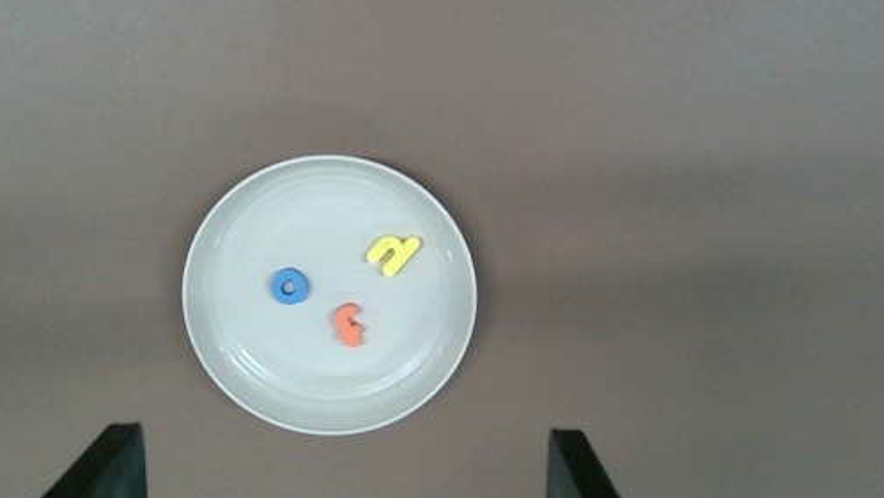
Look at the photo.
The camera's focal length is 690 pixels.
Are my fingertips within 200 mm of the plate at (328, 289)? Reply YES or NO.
NO
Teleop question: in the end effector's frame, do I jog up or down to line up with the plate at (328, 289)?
down
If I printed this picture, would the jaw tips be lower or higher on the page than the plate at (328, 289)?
lower
